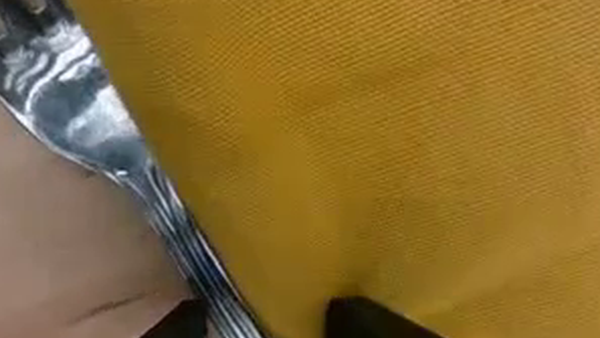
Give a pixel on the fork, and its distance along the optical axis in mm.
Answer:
(69, 98), 94 mm

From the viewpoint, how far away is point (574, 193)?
0.353 ft

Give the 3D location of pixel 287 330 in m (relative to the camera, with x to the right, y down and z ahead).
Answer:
(-0.002, 0.027, 0.107)

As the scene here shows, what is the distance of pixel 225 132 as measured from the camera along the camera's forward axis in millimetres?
97

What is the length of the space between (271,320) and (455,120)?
4.2 centimetres

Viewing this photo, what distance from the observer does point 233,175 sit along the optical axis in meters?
0.099

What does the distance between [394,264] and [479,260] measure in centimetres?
1.3

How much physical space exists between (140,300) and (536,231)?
0.210ft

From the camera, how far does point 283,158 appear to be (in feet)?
0.329

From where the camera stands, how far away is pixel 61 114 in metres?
0.094

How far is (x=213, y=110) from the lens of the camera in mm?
96

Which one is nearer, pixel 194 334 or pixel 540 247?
pixel 194 334

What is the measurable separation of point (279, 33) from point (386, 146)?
24 mm

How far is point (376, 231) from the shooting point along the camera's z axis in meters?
0.107

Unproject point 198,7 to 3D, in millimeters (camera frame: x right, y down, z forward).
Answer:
(-14, -23, 92)

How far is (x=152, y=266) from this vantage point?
0.332 feet

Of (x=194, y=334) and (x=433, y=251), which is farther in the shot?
(x=433, y=251)
